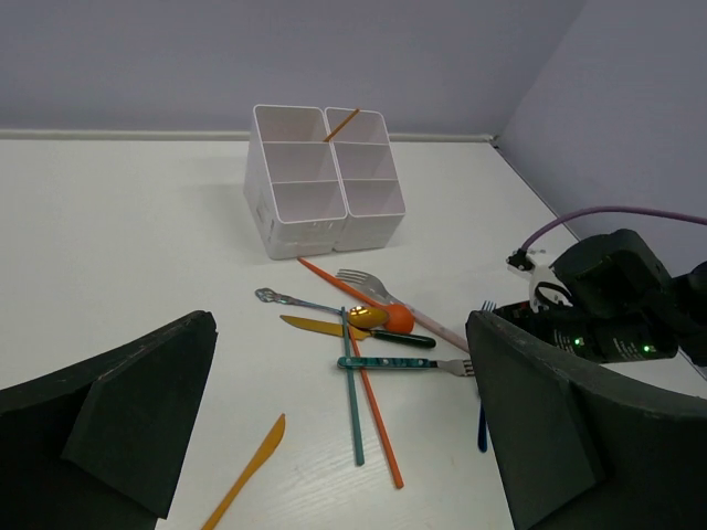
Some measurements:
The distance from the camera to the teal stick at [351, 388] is 0.47m.
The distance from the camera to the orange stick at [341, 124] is 0.56m.
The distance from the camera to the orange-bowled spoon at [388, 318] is 0.53m.
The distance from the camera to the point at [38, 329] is 0.41m.
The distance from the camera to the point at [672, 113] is 0.71m.
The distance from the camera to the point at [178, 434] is 0.12m.
